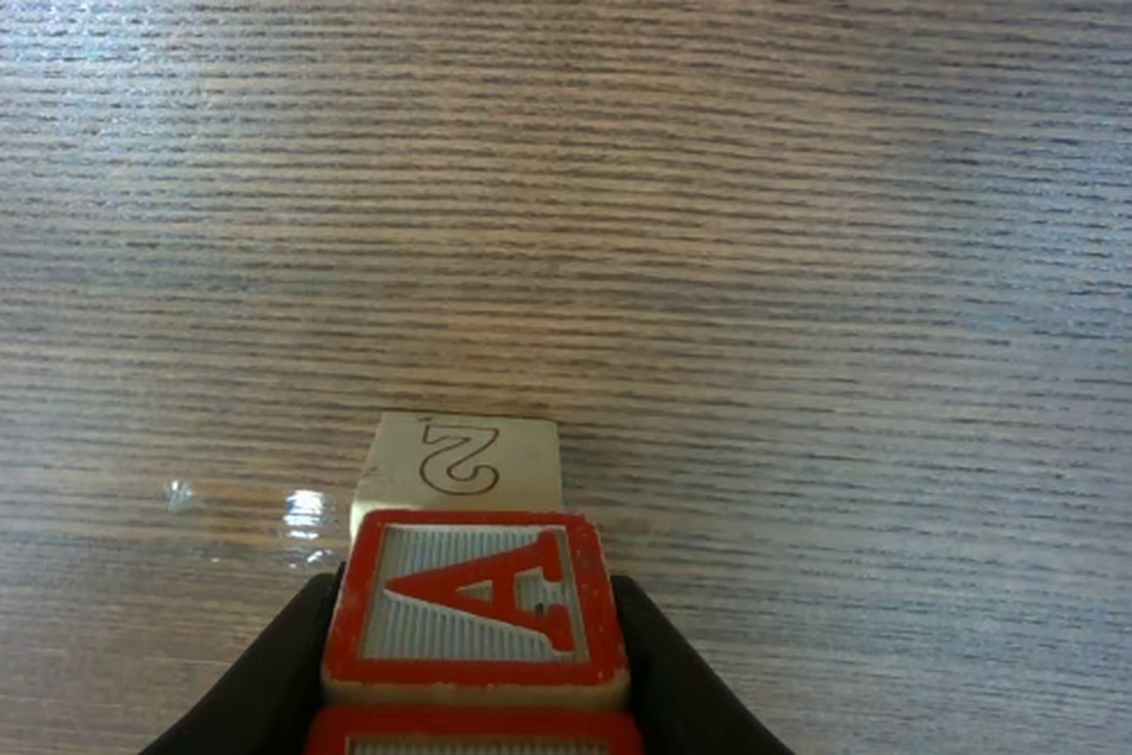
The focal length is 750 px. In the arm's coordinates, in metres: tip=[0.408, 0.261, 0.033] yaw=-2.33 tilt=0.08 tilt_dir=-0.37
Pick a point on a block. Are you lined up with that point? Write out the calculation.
Block: at (472, 618)
Where the gripper would land: (486, 451)
Gap right in the image ≈ 0.000 m
Gap up in the image ≈ 0.011 m, after correcting for the viewing angle (in raw pixels, the point is below the landing spot)
Image right, in the arm's axes = (cos(yaw), sin(yaw)) = (cos(-2.33), sin(-2.33)) = (-0.688, -0.725)
Image up, in the arm's axes = (-sin(yaw), cos(yaw)) = (0.725, -0.688)
Move = gap right · image right + gap up · image up = 0.000 · (-0.688, -0.725) + 0.011 · (0.725, -0.688) = (0.008, -0.008) m
Goal = tip + move = (0.408, 0.261) + (0.008, -0.008) = (0.416, 0.253) m
Length of the move = √(0.008² + (-0.008)²) = 0.011 m
Lined up (within 0.02 m)? 0.011 < 0.02, so yes
